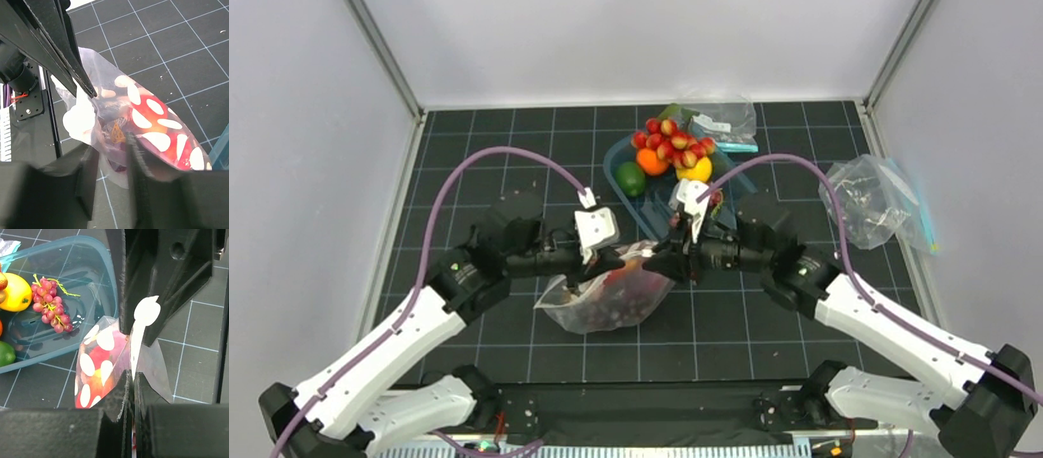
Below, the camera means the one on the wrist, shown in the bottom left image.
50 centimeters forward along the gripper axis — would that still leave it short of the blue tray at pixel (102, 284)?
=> nope
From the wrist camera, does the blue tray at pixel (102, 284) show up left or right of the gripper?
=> Left, judging by the image.
